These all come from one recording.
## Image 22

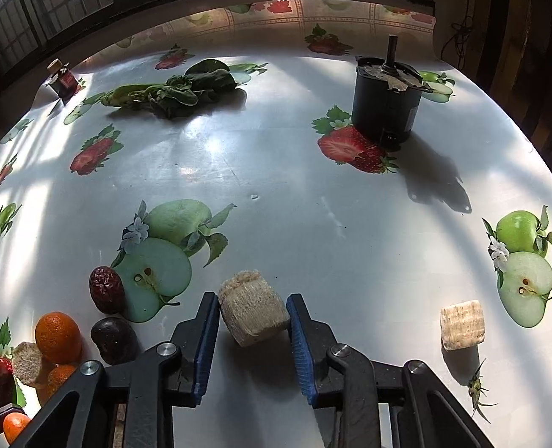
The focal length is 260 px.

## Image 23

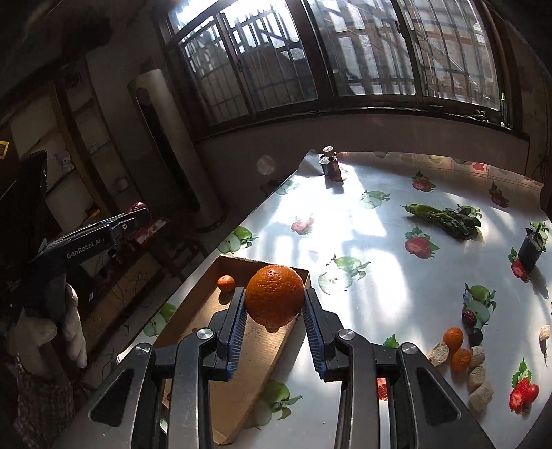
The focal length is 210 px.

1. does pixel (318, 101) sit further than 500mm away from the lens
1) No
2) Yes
2
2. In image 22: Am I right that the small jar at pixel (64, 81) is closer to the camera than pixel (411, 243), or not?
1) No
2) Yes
1
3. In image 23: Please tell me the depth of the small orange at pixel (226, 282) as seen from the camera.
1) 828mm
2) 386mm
2
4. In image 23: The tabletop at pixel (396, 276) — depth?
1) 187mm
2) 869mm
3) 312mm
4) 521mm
3
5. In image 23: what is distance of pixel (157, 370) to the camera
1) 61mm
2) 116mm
1
